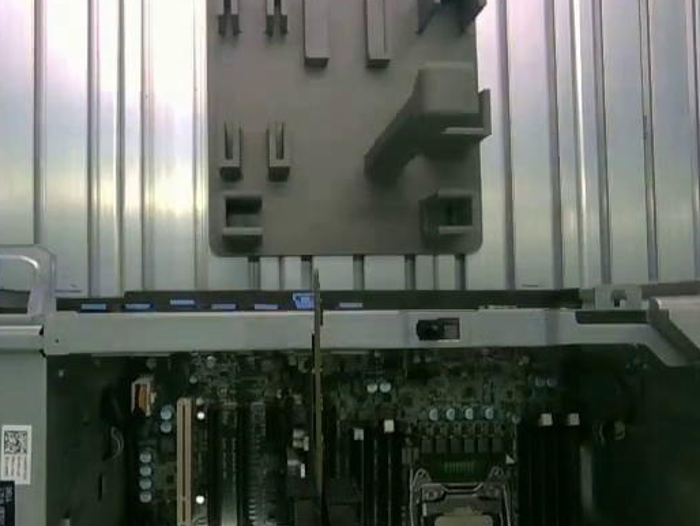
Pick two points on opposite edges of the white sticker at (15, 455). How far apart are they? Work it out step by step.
Real size ≈ 2.5 cm
Endpoints: (15, 483), (17, 425)
Size in the image = √((17 − 15)² + (483 − 425)²) = 58 px
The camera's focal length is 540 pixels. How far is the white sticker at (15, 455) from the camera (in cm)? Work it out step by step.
Distance = focal length × real size ÷ size in the image = 540 × 2.5 ÷ 58 = 23.3 cm
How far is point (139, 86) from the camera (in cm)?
40.7
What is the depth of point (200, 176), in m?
0.407
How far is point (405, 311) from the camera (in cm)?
24.1
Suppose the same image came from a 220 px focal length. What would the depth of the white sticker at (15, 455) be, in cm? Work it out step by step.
Distance = focal length × real size ÷ size in the image = 220 × 2.5 ÷ 58 = 9.5 cm
